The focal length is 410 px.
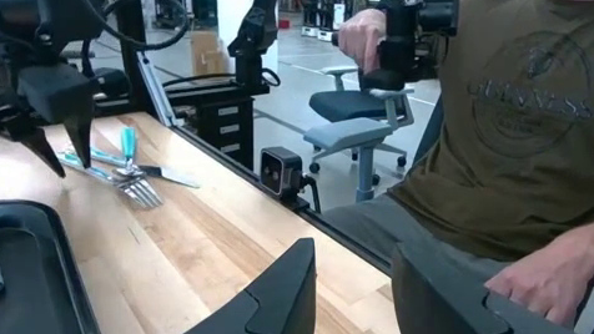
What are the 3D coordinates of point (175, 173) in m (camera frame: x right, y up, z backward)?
(-0.157, -0.009, -0.533)

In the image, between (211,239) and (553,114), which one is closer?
(211,239)

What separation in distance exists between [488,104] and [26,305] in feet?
1.907

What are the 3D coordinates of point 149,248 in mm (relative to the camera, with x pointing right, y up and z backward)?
(-140, -78, -387)

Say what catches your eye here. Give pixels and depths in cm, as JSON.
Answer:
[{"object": "seated person", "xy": [539, 120], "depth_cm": 52.3}]

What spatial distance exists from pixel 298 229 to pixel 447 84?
367 millimetres

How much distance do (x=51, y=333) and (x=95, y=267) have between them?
7.6 cm

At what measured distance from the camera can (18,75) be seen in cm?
41.0

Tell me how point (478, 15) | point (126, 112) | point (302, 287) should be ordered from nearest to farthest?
point (302, 287) < point (478, 15) < point (126, 112)

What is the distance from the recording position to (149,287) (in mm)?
339

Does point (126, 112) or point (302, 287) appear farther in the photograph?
point (126, 112)

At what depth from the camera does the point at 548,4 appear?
0.525 meters

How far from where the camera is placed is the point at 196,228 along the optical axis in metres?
0.421

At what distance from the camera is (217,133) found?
84.4cm

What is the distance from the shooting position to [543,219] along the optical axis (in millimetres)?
541

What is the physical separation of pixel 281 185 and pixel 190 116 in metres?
0.403

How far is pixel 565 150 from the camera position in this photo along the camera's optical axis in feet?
1.666

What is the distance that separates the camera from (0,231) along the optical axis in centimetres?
39.5
